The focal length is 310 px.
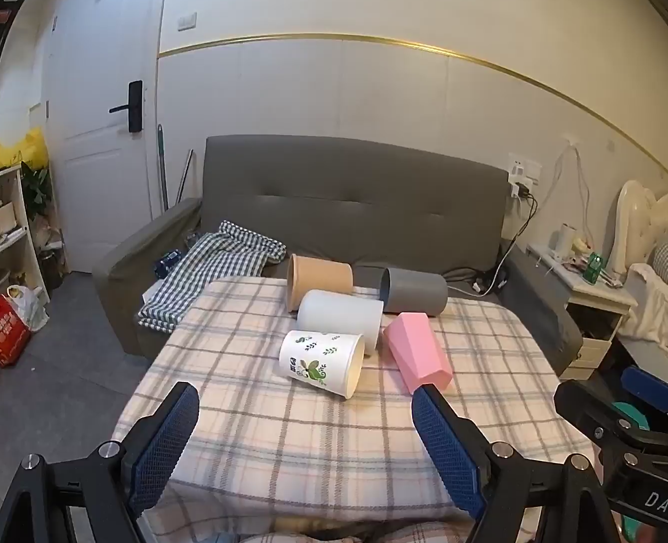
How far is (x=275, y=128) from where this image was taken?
1.09 meters

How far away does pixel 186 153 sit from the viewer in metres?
1.15

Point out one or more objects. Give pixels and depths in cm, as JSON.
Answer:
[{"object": "pink faceted plastic cup", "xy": [417, 352], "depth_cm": 33.2}, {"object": "plaid-clothed tabletop", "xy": [266, 442], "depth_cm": 25.6}, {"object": "grey cylindrical cup", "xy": [414, 291], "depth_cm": 46.0}, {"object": "grey sofa", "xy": [351, 202], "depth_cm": 107.1}, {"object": "tan paper cup", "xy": [319, 278], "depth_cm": 43.0}, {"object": "plain white cylindrical cup", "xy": [341, 317], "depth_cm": 36.5}]

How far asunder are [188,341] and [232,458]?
191 millimetres

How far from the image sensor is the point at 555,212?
3.628 ft

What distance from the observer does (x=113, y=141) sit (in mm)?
1119

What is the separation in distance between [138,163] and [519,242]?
5.810ft

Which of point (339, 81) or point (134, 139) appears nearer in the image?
point (339, 81)

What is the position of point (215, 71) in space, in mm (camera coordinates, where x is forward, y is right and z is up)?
(992, -452, 830)

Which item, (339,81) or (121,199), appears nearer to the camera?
(339,81)

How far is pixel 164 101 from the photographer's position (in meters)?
1.04

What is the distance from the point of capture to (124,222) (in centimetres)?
130.9

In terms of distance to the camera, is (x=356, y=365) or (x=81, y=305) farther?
(x=81, y=305)

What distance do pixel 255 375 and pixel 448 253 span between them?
93.0cm

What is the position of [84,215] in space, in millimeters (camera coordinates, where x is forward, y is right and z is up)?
(1302, -1395, 365)

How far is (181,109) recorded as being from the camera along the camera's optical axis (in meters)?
1.06

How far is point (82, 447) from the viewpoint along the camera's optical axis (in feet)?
1.90

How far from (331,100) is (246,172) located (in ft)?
1.39
